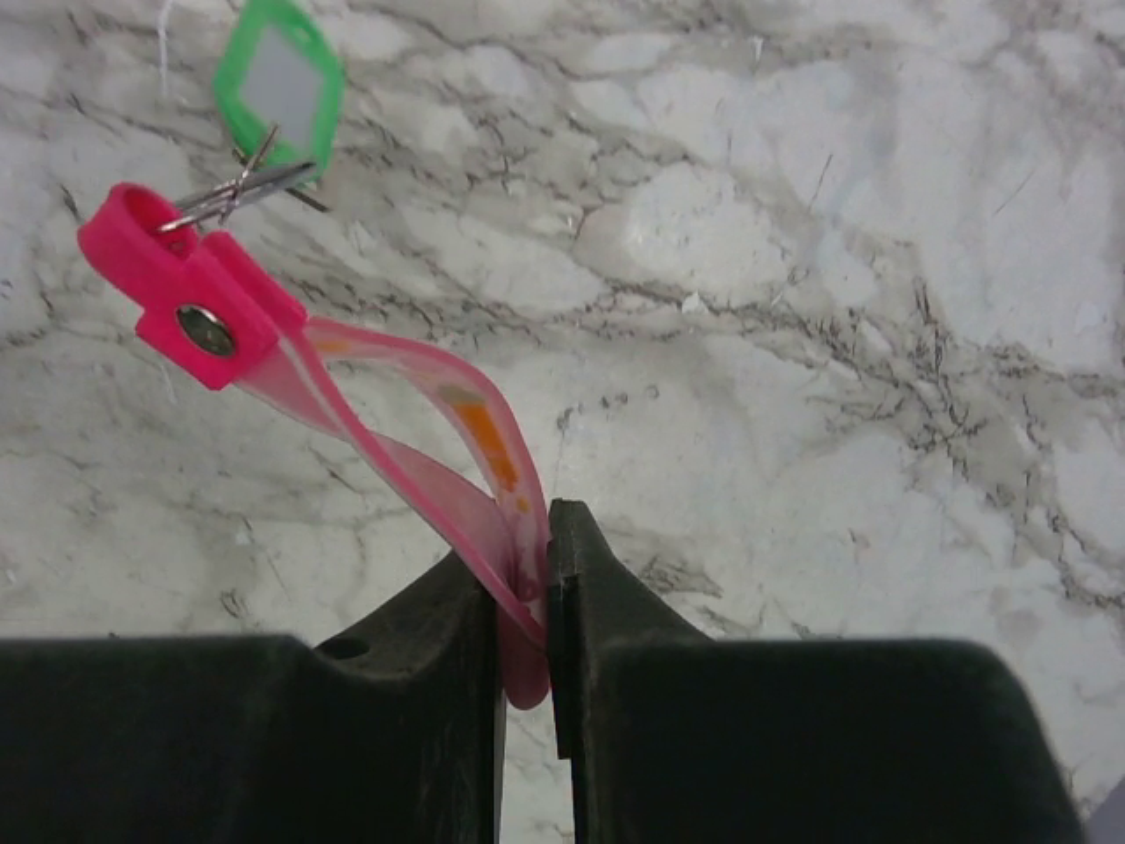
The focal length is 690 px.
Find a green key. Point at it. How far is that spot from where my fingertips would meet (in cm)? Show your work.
Where the fingertips would meet: pixel (534, 510), depth ≈ 14.9 cm
Green key: pixel (278, 78), depth ≈ 21.6 cm
Forward = object depth - fingertip depth = 21.6 - 14.9 = 6.7 cm
Right of the fingertips ≈ -8.4 cm
Down from the fingertips ≈ -12.8 cm
Straight-line distance = √(forward² + right² + down²) = √(6.7² + (-8.4)² + (-12.8)²) = 16.7 cm
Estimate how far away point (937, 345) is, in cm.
28.6
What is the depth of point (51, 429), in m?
0.240
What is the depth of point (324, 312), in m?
0.243
